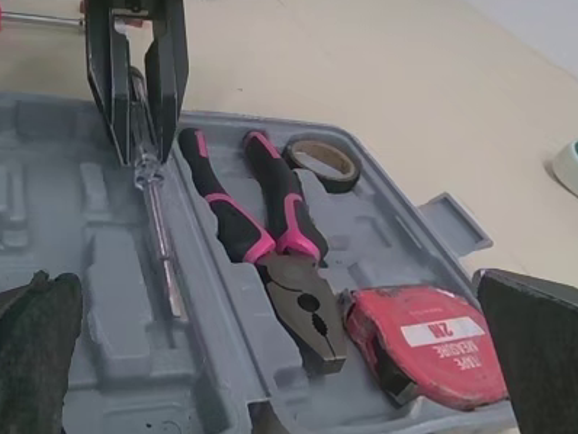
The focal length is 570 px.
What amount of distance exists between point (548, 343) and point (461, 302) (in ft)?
0.554

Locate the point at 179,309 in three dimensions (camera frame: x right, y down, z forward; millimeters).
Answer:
(-37, 31, 190)

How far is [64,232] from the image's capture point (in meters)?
0.212

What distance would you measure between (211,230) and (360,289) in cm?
6.5

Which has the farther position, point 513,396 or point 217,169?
point 217,169

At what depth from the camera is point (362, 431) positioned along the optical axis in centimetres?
18.3

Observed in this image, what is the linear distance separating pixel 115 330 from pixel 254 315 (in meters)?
0.049

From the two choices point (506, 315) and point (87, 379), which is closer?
point (506, 315)

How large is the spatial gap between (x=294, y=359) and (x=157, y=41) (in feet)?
0.463

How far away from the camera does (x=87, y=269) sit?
7.82 inches

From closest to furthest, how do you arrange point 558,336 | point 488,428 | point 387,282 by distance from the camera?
point 558,336
point 488,428
point 387,282

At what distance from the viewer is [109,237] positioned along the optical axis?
8.27 inches

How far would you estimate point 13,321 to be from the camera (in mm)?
71

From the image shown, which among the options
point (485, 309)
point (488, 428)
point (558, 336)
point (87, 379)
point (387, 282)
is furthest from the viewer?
point (387, 282)

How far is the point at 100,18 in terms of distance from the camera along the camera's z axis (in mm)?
229

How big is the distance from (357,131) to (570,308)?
1.073ft

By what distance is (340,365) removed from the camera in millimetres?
202

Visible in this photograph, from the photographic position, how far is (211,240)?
0.731ft

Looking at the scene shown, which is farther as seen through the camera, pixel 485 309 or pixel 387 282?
pixel 387 282

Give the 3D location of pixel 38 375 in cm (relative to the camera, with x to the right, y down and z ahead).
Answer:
(-3.4, 2.1, 7.5)

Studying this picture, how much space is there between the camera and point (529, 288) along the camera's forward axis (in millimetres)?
88

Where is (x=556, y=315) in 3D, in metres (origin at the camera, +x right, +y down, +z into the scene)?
(0.036, 0.013, 0.080)

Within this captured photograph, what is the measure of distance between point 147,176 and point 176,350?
86 mm
